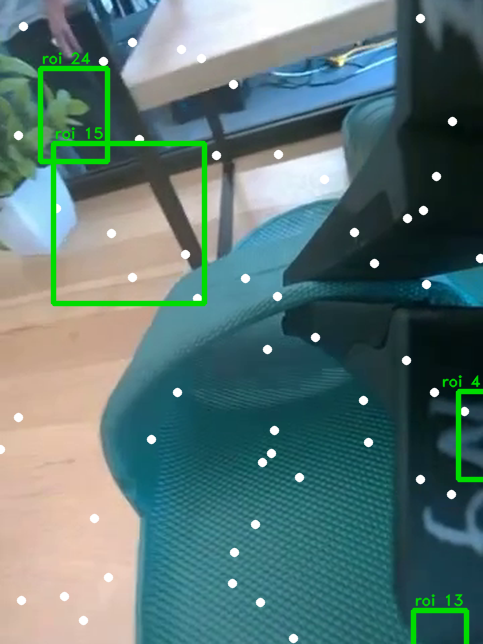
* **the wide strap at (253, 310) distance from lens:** 96 mm
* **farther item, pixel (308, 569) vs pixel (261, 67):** Pixel (261, 67)
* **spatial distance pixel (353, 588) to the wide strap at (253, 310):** 78 mm
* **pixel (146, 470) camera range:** 135 mm
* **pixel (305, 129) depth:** 435 mm
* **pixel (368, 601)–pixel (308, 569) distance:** 17 mm
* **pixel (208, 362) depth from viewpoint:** 129 mm
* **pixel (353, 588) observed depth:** 109 mm
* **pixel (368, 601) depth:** 107 mm
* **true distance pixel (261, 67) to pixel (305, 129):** 260 mm
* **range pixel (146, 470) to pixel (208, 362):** 40 mm
